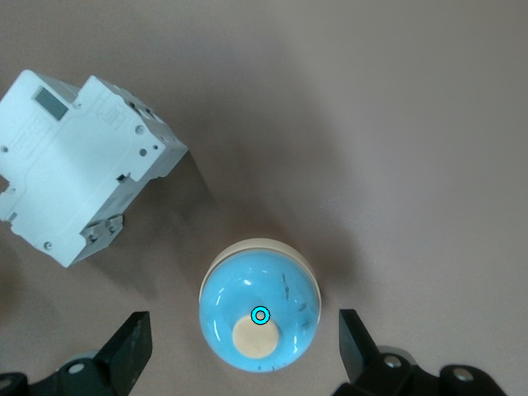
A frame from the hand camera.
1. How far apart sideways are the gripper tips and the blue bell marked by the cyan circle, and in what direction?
Around 0.8 centimeters right.
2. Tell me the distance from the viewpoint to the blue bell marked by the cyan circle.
Close to 13.4 centimeters.
